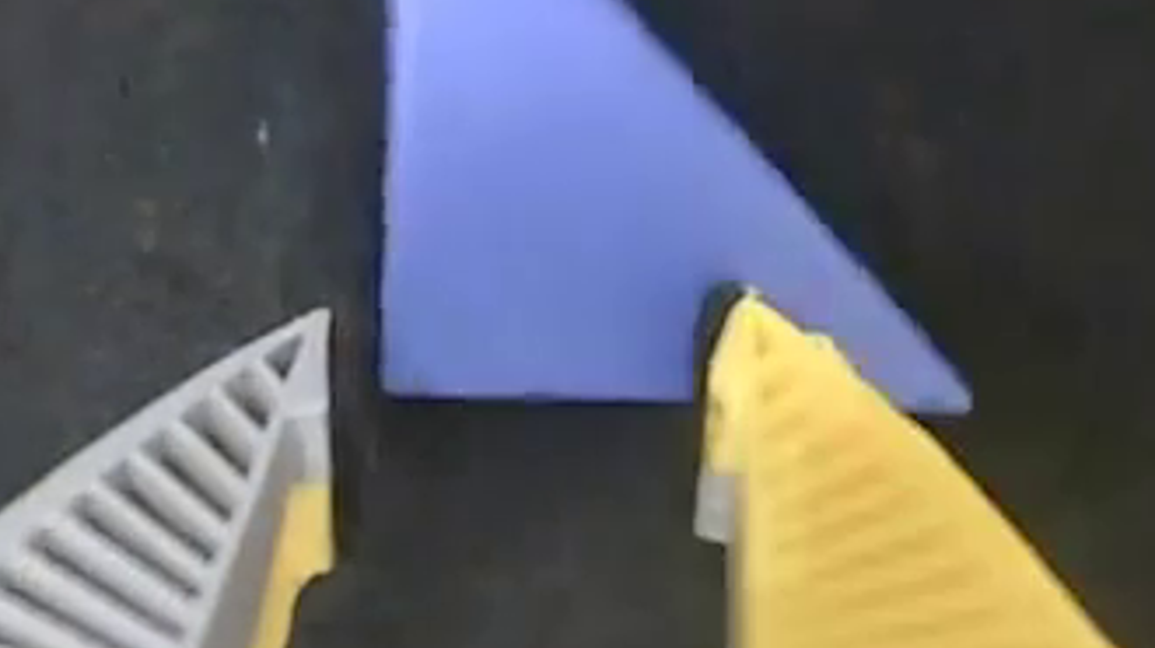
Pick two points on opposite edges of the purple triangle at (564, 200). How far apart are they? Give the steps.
Actual size ≈ 3.3 cm
Opposite edges: (383, 365), (692, 86)
Size in pixels = √((692 − 383)² + (365 − 86)²) = 416 px
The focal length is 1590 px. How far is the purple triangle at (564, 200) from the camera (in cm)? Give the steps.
Distance from the camera = focal length × actual size / size in pixels = 1590 × 3.3 / 416 = 12.6 cm
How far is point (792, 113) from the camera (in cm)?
12.7
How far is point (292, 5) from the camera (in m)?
0.12
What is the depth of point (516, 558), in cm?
13.6
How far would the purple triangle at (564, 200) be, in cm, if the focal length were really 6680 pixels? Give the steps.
Distance from the camera = focal length × actual size / size in pixels = 6680 × 3.3 / 416 = 53.0 cm
